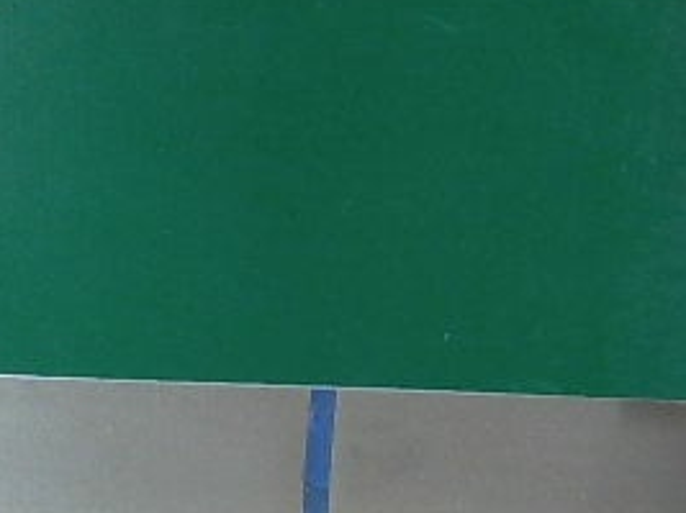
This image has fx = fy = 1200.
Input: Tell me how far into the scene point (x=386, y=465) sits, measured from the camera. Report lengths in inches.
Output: 18.5
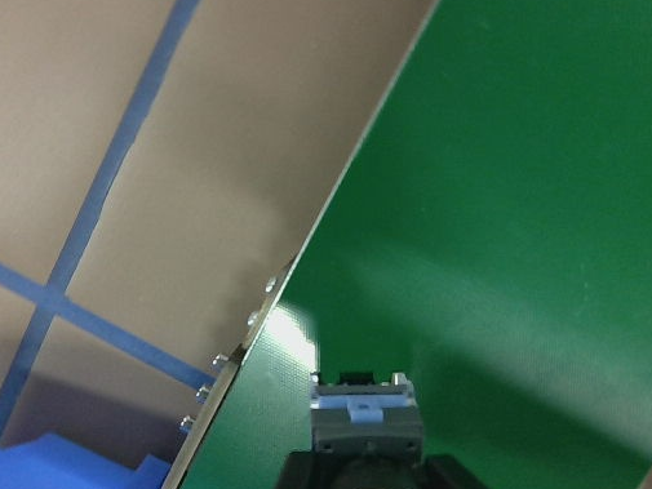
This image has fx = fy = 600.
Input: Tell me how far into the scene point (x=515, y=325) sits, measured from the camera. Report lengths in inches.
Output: 8.3
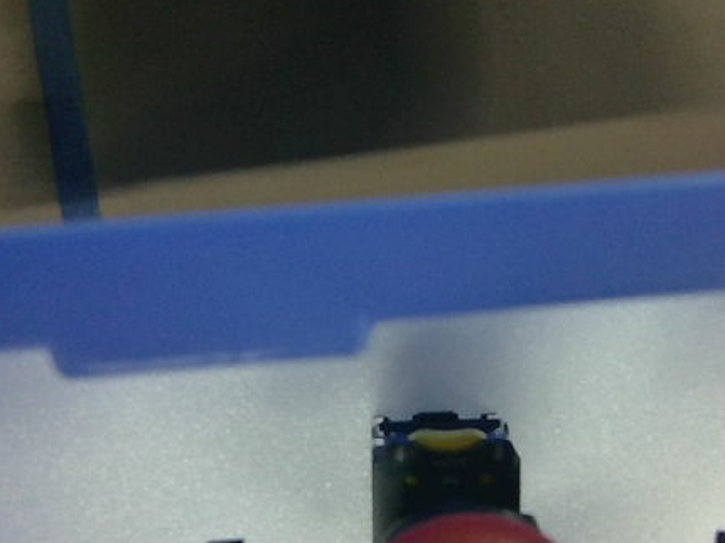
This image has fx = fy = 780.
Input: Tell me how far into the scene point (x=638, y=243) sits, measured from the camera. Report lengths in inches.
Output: 2.9
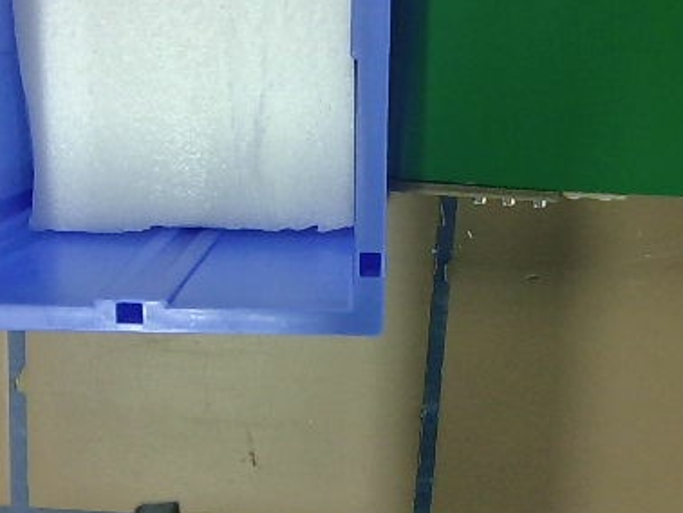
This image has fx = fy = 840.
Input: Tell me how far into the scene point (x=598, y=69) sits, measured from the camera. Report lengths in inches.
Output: 14.7
